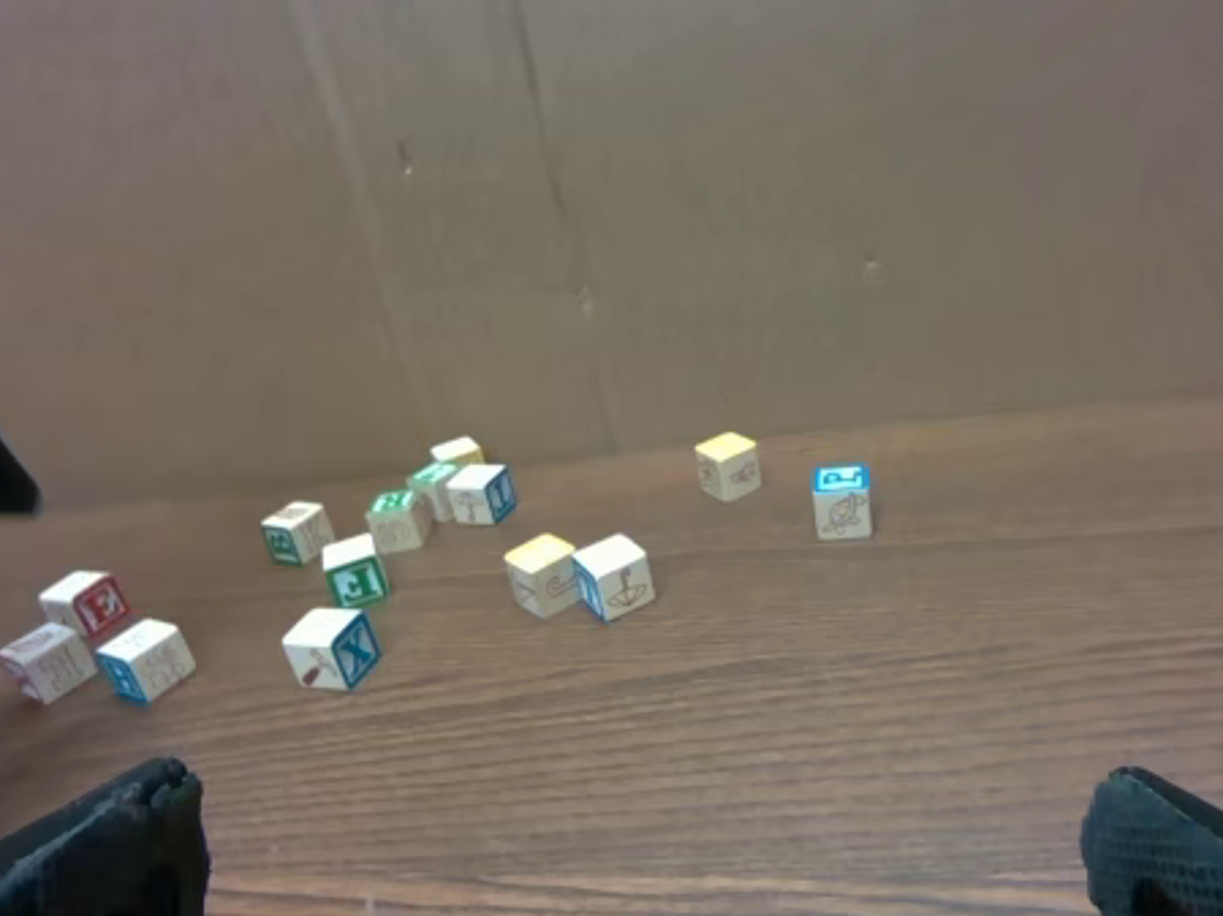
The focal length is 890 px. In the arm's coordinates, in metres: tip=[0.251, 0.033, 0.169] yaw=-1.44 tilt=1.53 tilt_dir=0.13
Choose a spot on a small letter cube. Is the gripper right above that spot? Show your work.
Small letter cube: pixel (539, 566)
Going straight down, the gripper lands: below the picture
Offset right in the picture ~ -0.096 m
Offset up in the picture ~ 0.325 m
Picture right, in the arm's axes = (cos(yaw), sin(yaw)) = (cos(-1.44), sin(-1.44)) = (0.130, -0.991)
Picture up, in the arm's axes = (-sin(yaw), cos(yaw)) = (0.991, 0.130)
Move = offset right * picture right + offset up * picture up = -0.096 * (0.130, -0.991) + 0.325 * (0.991, 0.130) = (0.310, 0.137) m
Target = tip + move = (0.251, 0.033) + (0.310, 0.137) = (0.561, 0.170) m
Distance to move = sqrt(0.310**2 + 0.137**2) = 0.339 m
Lined up (within 0.02 m)? 0.339 >= 0.02, so no
